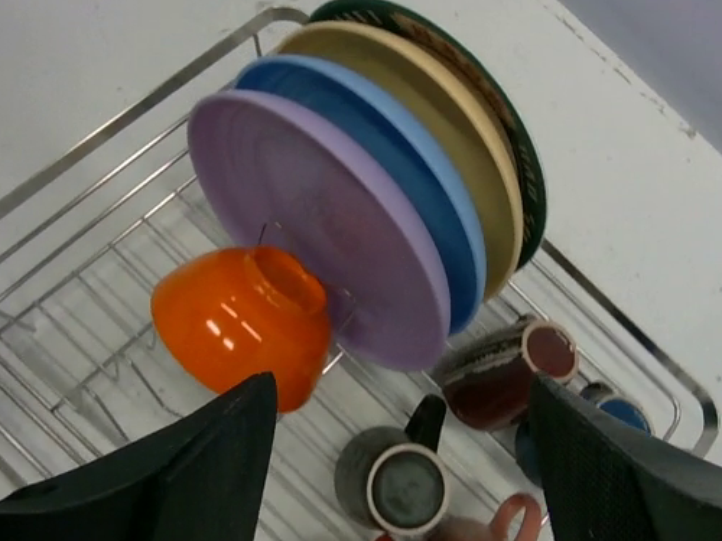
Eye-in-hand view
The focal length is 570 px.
Prompt: What lateral offset separates the maroon mug from the gripper's fingertips, in metres?
Response: right by 0.054

Prompt: Must the end effector translate rightward to align with the blue plate at x=322, y=85?
Response: No.

Prompt: Hey, is the dish rack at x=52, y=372 within 0.18 m of your fingertips right now?
Response: No.

Prompt: How far does the hand need to go straight ahead to be even with the maroon mug, in metres? Number only.
Response: 0.112

Prompt: Does the direction the gripper faces take it within 0.03 m of the yellow plate at x=396, y=64?
Response: Yes.

